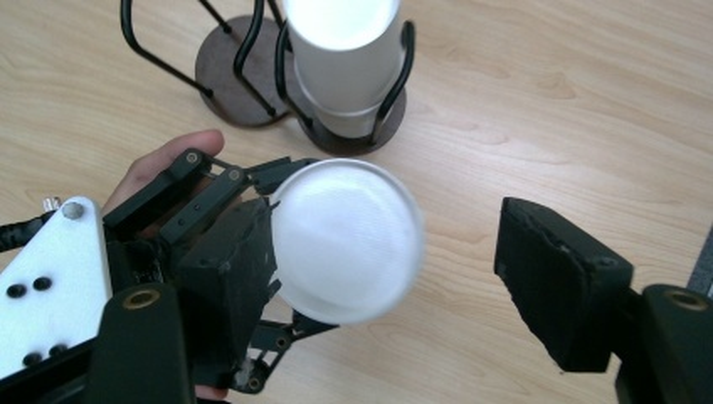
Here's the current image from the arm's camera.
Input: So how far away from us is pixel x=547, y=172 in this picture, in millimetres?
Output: 357 millimeters, roughly.
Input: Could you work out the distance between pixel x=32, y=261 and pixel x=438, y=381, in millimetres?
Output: Looks like 348 millimeters.
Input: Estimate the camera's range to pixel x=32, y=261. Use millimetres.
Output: About 123 millimeters.
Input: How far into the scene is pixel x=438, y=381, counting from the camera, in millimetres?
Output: Somewhere near 365 millimeters.
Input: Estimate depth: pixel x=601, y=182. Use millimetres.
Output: It's 356 millimeters away.
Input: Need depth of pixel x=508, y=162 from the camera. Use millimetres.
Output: Around 358 millimeters.
